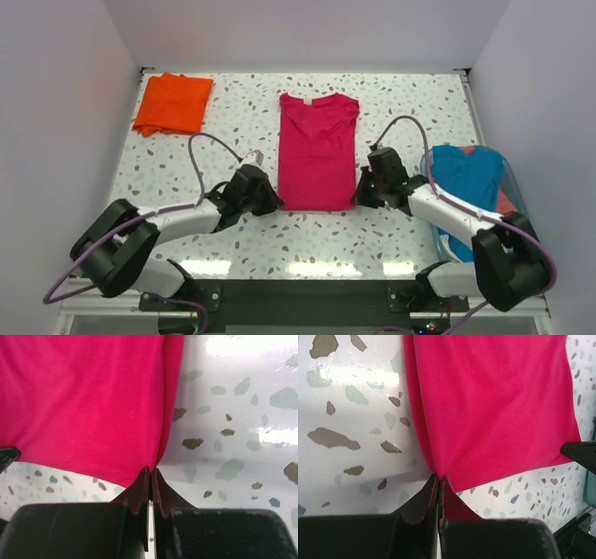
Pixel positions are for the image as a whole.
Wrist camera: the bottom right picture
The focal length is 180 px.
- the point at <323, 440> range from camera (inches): 4.7
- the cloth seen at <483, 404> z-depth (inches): 7.1
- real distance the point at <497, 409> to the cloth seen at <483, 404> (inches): 0.7
